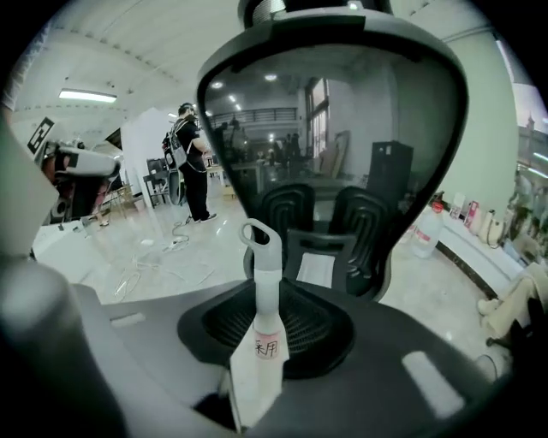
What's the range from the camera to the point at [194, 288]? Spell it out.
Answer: Eighty-four centimetres.
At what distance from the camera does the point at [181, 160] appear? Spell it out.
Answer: One hundred thirty centimetres.
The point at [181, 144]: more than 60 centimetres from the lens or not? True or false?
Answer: True.
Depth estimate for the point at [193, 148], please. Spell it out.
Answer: One hundred thirty centimetres.
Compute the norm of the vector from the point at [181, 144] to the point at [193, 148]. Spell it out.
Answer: Fourteen centimetres.
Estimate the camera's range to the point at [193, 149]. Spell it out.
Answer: One hundred thirty-two centimetres.
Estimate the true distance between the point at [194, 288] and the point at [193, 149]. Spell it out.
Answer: One hundred forty-nine centimetres.
